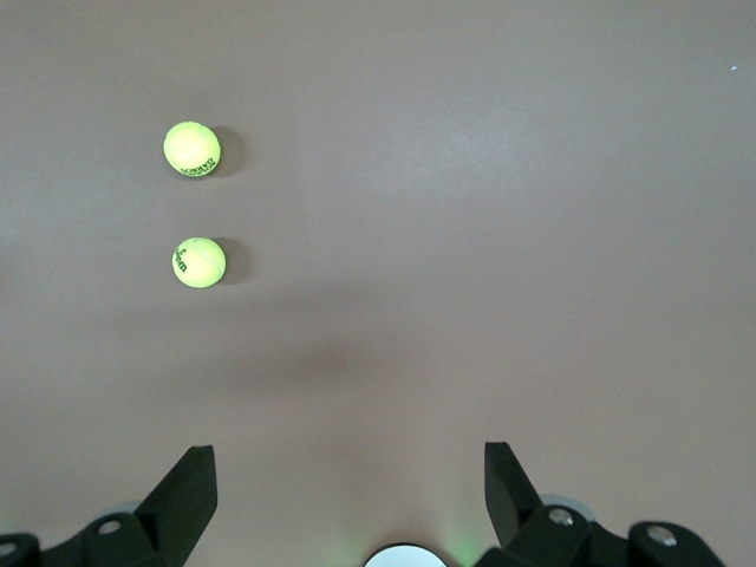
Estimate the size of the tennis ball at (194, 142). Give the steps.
Actual span ≈ 6.4 cm
Edges: (181, 171), (203, 126)
Span in the image = √((203 - 181)² + (171 - 126)²) = 50 px
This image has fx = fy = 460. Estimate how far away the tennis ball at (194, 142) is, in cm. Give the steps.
Depth = focal length · actual span / span in the image = 460 · 6.4 / 50 = 58.9 cm
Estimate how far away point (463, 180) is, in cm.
62.9
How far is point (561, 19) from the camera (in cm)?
59.4
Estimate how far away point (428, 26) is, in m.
0.597
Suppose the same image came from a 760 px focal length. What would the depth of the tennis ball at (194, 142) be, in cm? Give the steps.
Depth = focal length · actual span / span in the image = 760 · 6.4 / 50 = 97.3 cm
